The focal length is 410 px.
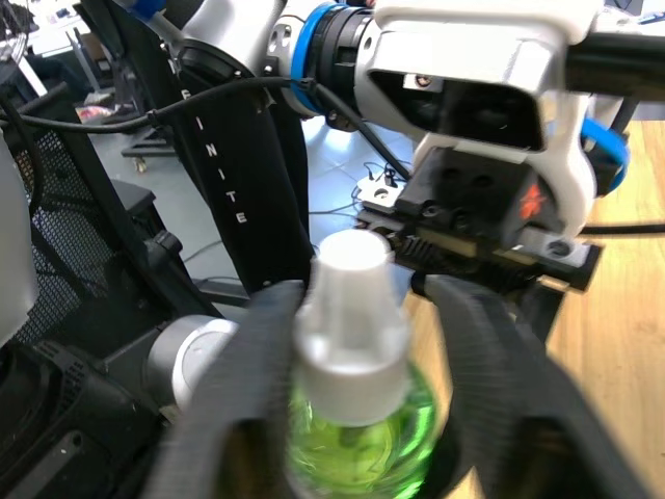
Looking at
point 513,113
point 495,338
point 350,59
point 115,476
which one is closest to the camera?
point 495,338

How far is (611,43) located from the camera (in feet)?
0.311

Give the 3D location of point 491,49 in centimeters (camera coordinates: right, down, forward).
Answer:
(3.5, -4.3, 8.8)

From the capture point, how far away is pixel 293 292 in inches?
3.46

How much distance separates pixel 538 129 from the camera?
99mm

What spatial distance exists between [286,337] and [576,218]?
0.117 meters

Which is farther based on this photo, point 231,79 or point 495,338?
point 231,79

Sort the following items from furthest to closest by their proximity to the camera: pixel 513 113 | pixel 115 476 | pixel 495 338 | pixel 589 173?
1. pixel 115 476
2. pixel 589 173
3. pixel 513 113
4. pixel 495 338

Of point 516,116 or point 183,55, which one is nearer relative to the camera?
point 516,116

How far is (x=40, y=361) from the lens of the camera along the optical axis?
254mm

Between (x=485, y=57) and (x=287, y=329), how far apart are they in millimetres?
72

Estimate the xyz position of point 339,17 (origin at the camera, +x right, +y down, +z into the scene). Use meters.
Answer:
(0.003, -0.128, 0.223)

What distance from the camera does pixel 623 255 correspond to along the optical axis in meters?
0.324

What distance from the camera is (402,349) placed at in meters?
0.088

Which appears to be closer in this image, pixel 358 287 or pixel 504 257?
pixel 358 287

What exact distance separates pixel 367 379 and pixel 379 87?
87 millimetres

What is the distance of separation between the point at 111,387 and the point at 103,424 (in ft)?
0.088

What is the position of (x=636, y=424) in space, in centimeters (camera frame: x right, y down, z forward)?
(17.8, 10.4, 23.5)

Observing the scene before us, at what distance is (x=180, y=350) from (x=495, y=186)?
0.288m

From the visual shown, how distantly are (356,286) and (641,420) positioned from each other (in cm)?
25.3

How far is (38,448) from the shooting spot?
0.243 meters

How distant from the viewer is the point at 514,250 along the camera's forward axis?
12.4cm

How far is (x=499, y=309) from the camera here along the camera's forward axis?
7.7 cm
